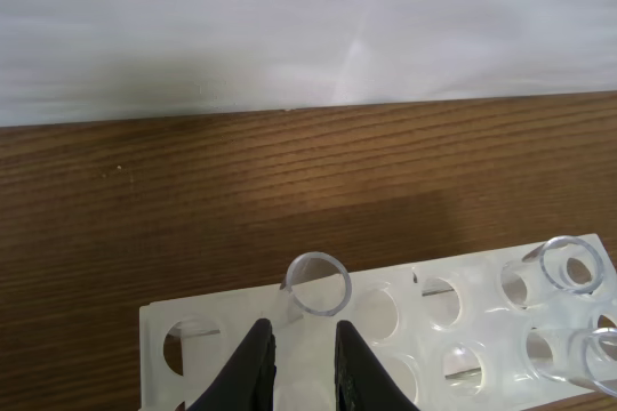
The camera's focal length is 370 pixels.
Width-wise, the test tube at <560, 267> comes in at 0.019 meters.
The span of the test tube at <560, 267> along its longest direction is 0.041 meters.
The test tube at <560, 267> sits 0.142 meters from the camera.
